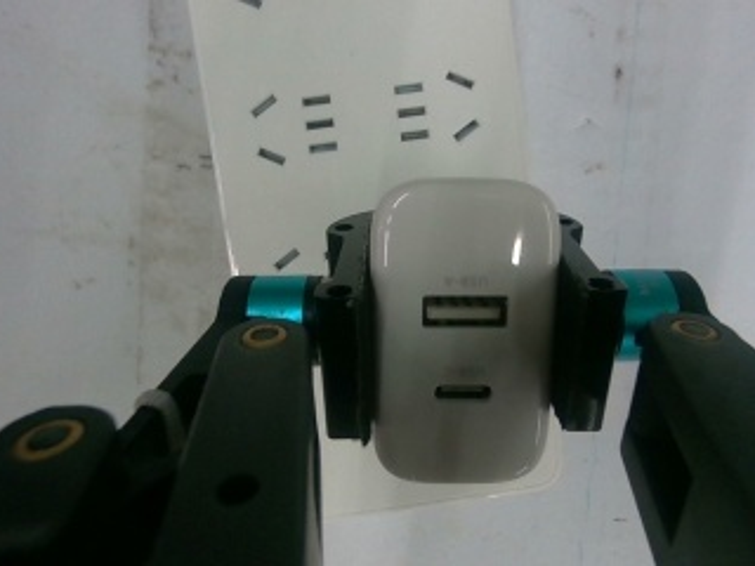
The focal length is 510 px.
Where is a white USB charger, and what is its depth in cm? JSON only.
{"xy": [468, 321], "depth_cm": 9.7}
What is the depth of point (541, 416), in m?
0.10
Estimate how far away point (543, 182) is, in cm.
17.2
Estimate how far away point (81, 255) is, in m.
0.17
